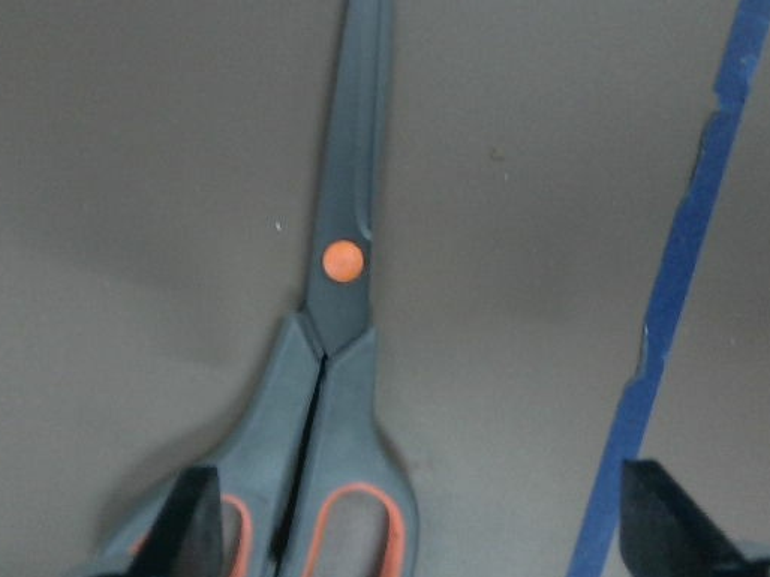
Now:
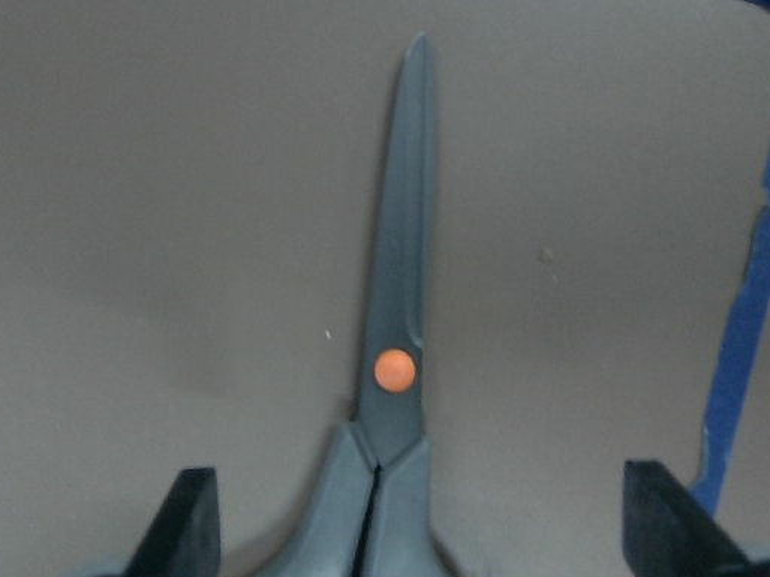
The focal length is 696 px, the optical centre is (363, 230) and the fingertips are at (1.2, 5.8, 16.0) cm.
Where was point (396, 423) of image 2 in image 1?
[343, 313]
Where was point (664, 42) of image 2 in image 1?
out of view
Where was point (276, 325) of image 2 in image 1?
[226, 216]
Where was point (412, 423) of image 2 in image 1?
[359, 313]
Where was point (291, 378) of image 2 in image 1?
[241, 268]
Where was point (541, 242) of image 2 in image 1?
[494, 140]
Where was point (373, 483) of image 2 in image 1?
[319, 371]
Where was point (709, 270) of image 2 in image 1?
[657, 173]
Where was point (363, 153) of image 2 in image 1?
[317, 42]
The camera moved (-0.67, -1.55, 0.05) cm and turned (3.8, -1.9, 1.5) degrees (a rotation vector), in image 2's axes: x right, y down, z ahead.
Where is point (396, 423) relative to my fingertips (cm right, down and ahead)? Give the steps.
Same point in image 1: (343, 313)
Lens distortion: small
Without the rotation = (343, 313) rotated by (-3.8, 1.9, -1.5) degrees = (369, 360)
Disparity in y = 360 - 423 = -63 px
Pixels from centre = 360 - 230 = 130 px
Depth = (focal length × move down - pixels from centre × move ahead) / disparity = (696 × (-1.55) - 130 × 0.05) / (-63) = (-1078.8 - 6.5) / (-63) = -1085.3 / (-63) = 17.2 cm
Right of the camera = (x - centre x) × depth / focal length = (396 - 363) × 17.2 / 696 = 0.8 cm
Down from the camera = (y - centre y) × depth / focal length = (423 - 230) × 17.2 / 696 = 4.8 cm
From the fingertips = (right, down, depth) - fingertips = (0.8, 4.8, 17.2) - (1.2, 5.8, 16.0) = (-0.4, -1.0, 1.2) cm
Between the fingers? maybe
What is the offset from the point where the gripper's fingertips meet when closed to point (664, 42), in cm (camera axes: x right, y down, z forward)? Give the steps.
Same point in image 1: out of view, so can't triangulate
Estimated depth ≈ 17.9 cm
Right of the camera = (x - centre x) × depth / focal length = (664 - 363) × 17.9 / 696 = 7.7 cm
Down from the camera = (y - centre y) × depth / focal length = (42 - 230) × 17.9 / 696 = -4.8 cm
From the fingertips = (right, down, depth) - fingertips = (7.7, -4.8, 17.9) - (1.2, 5.8, 16.0) = (6.5, -10.6, 1.9) cm
Between the fingers? no
